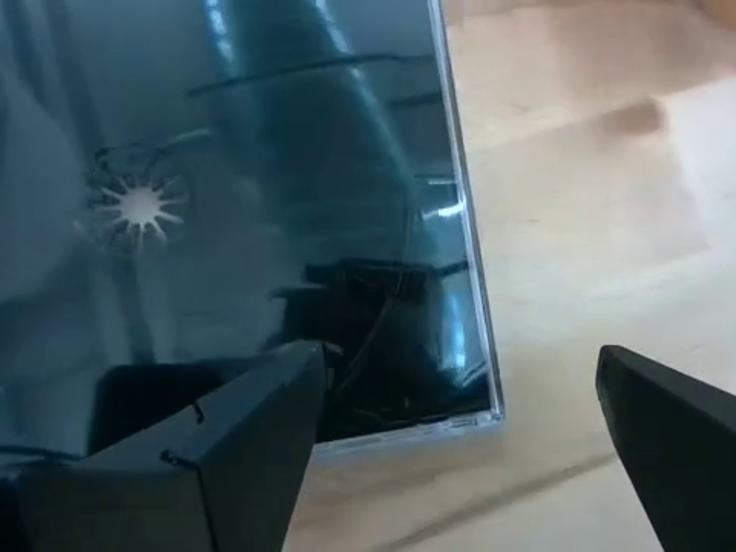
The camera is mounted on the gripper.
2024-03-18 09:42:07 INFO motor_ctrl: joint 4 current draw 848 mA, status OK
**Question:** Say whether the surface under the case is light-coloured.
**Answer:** Yes, it is.

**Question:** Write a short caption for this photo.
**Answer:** Gripper over a dark, shiny case

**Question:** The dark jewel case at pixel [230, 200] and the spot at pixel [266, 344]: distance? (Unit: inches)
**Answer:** Around 1.4 inches

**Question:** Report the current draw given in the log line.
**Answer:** 848 mA

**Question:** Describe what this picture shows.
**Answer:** A glossy dark case with clear edges and a pale starburst-shaped hub lies on a light wooden surface, with dark gripper fingers at the bottom of the view.

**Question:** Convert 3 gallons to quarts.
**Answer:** 12 quarts

